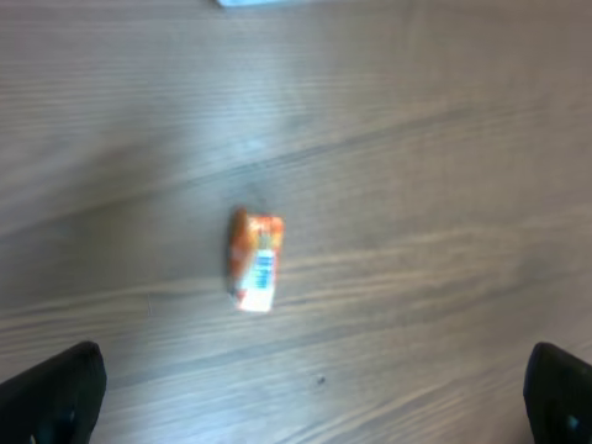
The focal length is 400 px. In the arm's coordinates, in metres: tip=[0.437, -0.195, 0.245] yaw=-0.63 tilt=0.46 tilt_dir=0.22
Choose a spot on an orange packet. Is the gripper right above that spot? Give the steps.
Orange packet: at (258, 230)
Where the gripper would land: (210, 229)
Gap right in the image: about 0.030 m
Gap up in the image: about 0.005 m
Image right, in the arm's axes = (cos(yaw), sin(yaw)) = (cos(-0.63), sin(-0.63)) = (0.808, -0.589)
Image up, in the arm's axes = (-sin(yaw), cos(yaw)) = (0.589, 0.808)
Move = gap right * image right + gap up * image up = 0.030 * (0.808, -0.589) + 0.005 * (0.589, 0.808) = (0.027, -0.014) m
Goal = tip + move = (0.437, -0.195) + (0.027, -0.014) = (0.464, -0.209) m
Distance to move = sqrt(0.027^2 + (-0.014)^2) = 0.030 m
Lined up (within 0.02 m)? 0.030 >= 0.02, so no
